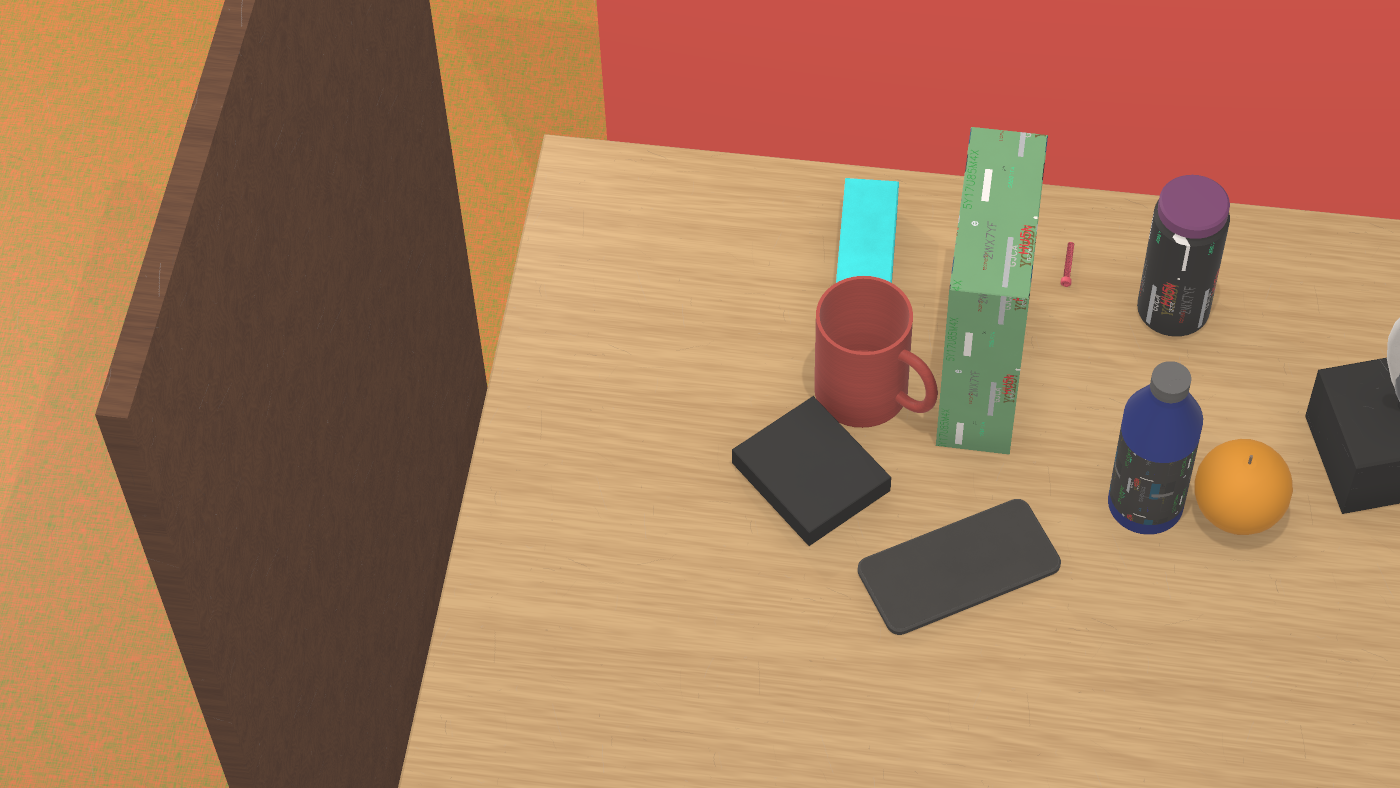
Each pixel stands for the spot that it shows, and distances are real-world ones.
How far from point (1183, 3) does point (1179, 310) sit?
1.537 ft

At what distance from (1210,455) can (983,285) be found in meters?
0.255

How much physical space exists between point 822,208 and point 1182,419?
0.443 metres

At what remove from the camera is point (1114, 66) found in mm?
2817

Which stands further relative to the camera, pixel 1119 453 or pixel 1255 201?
pixel 1255 201

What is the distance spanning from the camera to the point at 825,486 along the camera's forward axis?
2313 millimetres

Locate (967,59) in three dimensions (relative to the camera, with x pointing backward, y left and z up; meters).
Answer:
(-2.840, -0.266, 0.333)

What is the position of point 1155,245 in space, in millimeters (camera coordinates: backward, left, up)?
(-2332, -372, 121)

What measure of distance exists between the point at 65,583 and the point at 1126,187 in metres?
1.238

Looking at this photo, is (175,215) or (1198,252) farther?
(1198,252)

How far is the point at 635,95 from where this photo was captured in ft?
9.716

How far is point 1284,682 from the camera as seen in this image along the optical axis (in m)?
2.230

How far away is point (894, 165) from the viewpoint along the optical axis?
2996 millimetres

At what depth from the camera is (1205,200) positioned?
2.303 metres

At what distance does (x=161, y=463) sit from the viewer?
5.862 feet

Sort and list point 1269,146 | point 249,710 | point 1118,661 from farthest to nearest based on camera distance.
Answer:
point 1269,146 → point 1118,661 → point 249,710

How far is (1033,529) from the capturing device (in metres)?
2.303
